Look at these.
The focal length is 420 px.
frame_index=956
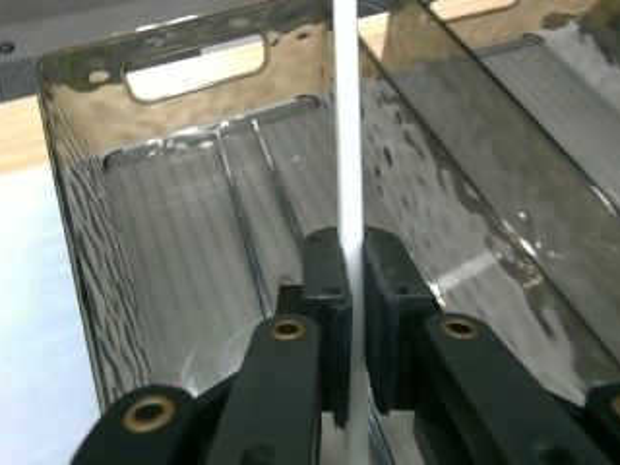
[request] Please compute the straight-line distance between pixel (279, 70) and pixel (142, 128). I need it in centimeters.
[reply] About 9.4cm
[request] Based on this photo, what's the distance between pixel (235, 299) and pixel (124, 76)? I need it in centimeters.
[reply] About 13.7cm
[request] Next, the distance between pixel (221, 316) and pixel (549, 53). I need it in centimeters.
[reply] About 32.4cm
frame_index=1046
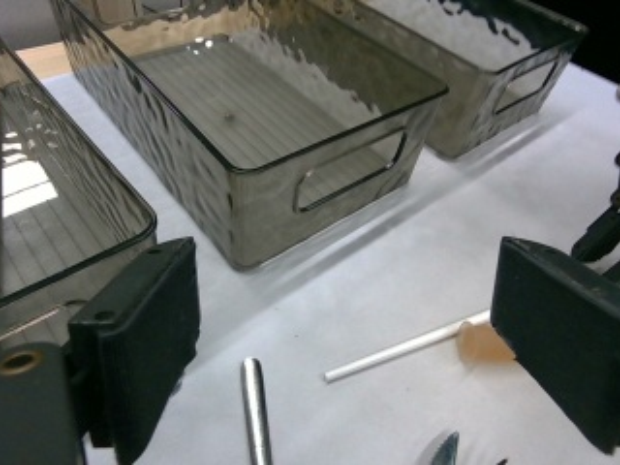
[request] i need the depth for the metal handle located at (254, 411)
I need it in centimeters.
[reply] About 19.0cm
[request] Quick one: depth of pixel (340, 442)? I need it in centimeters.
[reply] About 18.6cm
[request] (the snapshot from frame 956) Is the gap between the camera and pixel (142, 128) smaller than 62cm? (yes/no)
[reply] Yes
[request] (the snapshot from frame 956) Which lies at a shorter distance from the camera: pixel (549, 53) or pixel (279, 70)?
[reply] Pixel (279, 70)
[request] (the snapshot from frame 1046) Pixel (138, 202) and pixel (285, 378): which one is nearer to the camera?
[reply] Pixel (138, 202)
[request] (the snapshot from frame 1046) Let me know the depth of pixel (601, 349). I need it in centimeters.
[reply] About 6.8cm
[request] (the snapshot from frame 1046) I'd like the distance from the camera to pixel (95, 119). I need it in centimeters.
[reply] About 31.3cm
